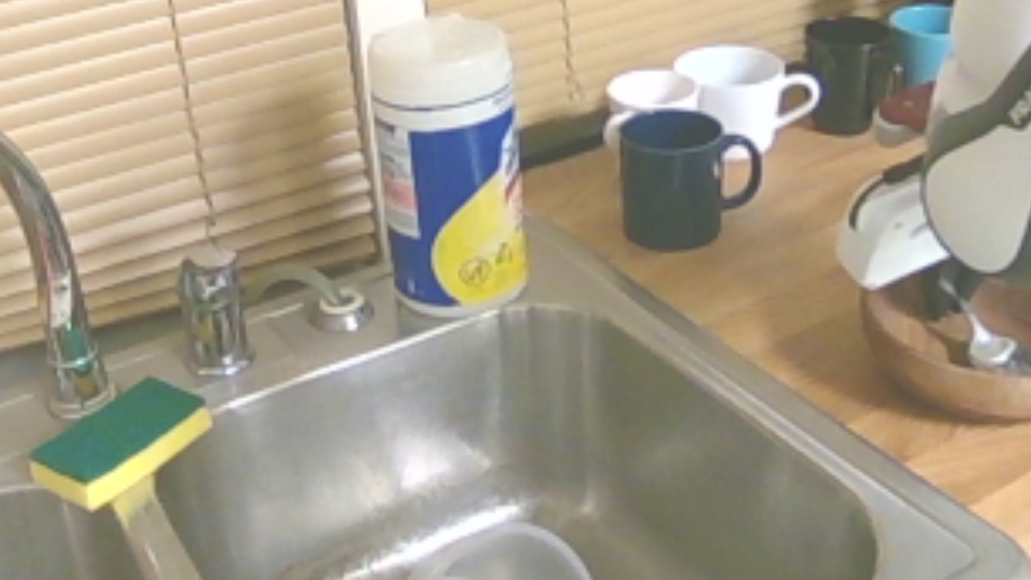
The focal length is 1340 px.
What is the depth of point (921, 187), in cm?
81.9
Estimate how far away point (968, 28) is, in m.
0.74
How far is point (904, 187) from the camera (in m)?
0.82
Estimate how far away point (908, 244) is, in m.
0.83
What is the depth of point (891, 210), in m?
0.81
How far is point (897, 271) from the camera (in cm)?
85.2
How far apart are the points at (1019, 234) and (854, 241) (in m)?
0.20
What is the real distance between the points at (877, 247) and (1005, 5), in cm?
18.2
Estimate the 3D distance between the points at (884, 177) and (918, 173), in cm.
2.2
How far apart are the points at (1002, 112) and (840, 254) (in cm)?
24.3
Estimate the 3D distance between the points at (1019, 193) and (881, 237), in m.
0.18
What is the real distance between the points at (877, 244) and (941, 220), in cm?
13.6
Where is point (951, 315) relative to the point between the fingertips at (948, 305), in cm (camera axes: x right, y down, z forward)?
-0.3, 0.5, -1.4
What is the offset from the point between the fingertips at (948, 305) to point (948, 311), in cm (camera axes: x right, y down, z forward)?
-0.6, 0.2, -1.7
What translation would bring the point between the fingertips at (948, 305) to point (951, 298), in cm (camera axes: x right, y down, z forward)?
-0.9, -0.9, -3.2
